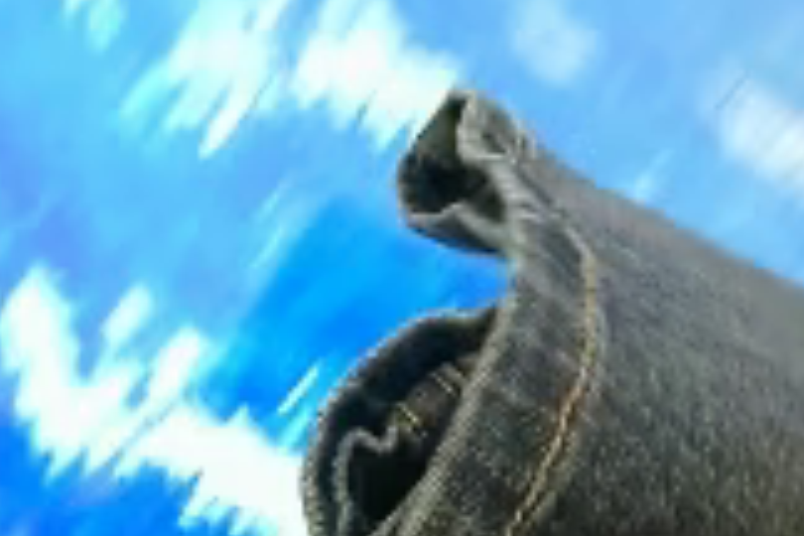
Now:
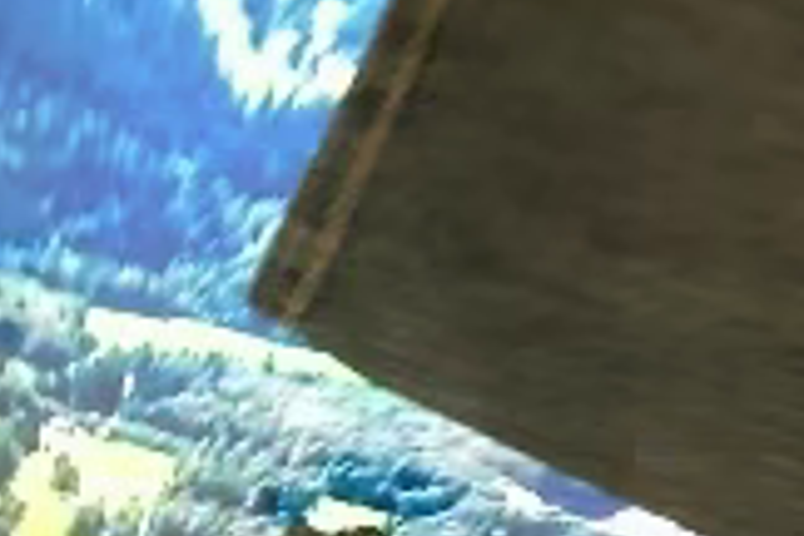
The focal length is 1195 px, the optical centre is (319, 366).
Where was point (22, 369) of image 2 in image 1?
out of view
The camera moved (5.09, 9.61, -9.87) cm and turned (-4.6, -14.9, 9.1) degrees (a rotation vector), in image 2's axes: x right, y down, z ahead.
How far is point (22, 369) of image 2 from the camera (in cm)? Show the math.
Match in image 1: out of view, so can't triangulate
Estimated depth ≈ 40.8 cm
